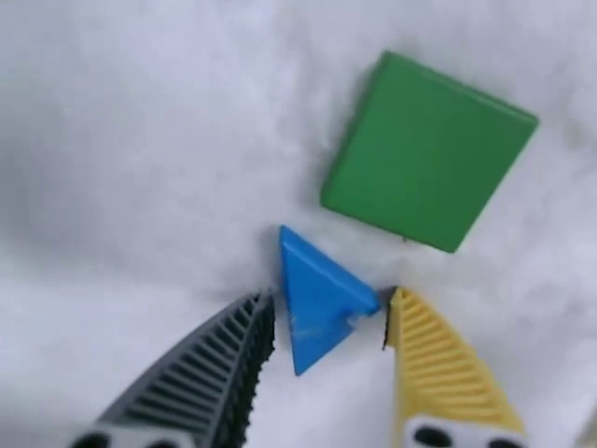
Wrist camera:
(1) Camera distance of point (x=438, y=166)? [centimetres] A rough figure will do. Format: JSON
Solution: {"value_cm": 11}
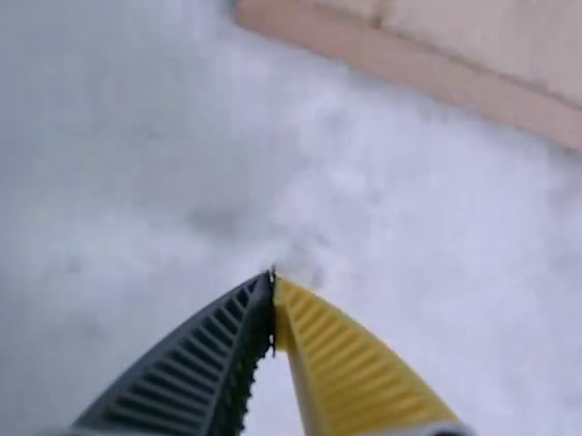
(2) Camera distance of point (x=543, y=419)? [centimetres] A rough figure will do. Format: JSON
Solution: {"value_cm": 16}
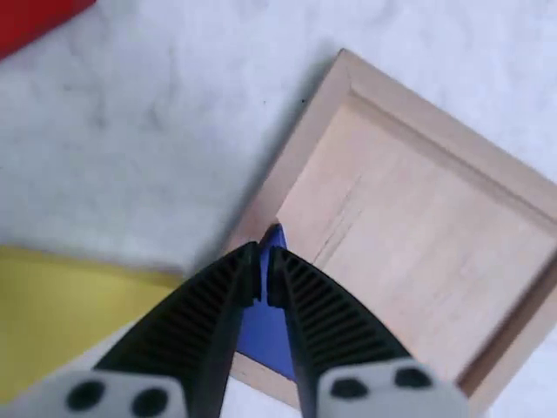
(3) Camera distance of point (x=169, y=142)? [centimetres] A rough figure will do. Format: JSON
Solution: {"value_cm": 14}
